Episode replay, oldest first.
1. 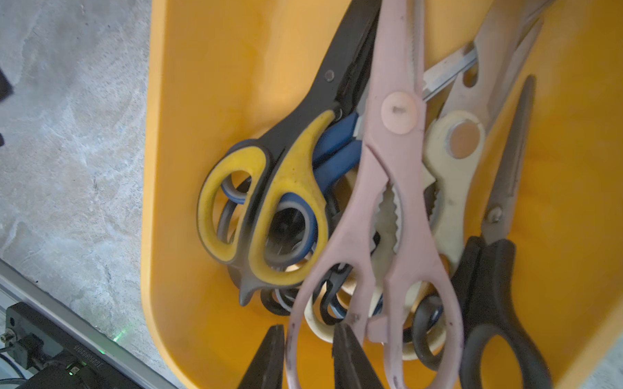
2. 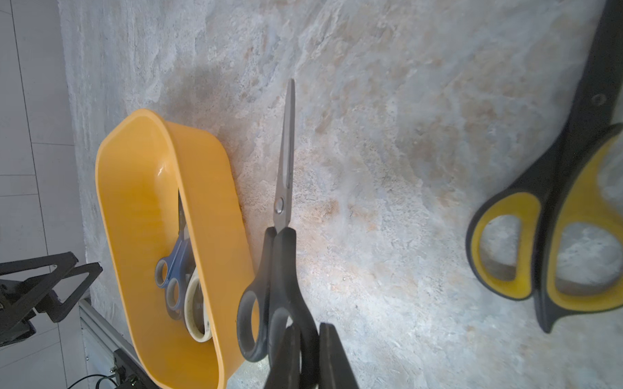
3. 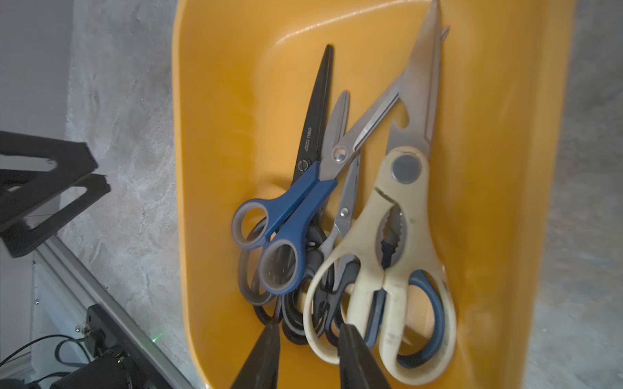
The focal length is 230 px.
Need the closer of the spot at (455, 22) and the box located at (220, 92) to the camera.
The spot at (455, 22).
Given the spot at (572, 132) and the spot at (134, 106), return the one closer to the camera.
The spot at (572, 132).
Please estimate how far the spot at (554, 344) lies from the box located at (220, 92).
23.4 centimeters.
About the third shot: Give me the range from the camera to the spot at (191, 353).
14.2 centimeters.
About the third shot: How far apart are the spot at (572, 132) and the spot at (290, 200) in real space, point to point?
14.6 centimeters.
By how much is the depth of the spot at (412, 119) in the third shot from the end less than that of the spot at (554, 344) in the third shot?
2.5 centimeters.
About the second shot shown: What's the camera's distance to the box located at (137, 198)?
29.0 centimeters.
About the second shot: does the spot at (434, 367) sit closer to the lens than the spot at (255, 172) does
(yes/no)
Yes.
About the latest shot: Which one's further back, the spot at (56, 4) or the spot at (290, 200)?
The spot at (56, 4).
